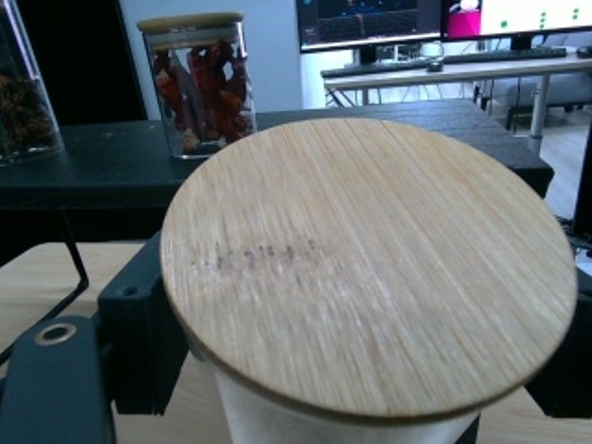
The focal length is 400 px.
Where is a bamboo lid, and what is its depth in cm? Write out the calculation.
Position in the image: (367, 265)
Endpoints: (163, 281), (576, 281)
Size in the image = 576 - 163 = 413 px
Physical size ≈ 7.0 cm
Distance from the camera = focal length × physical size / size in the image = 400 × 7.0 / 413 = 6.8 cm
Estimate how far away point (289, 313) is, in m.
0.063
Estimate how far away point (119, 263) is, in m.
0.490
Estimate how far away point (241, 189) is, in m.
0.086
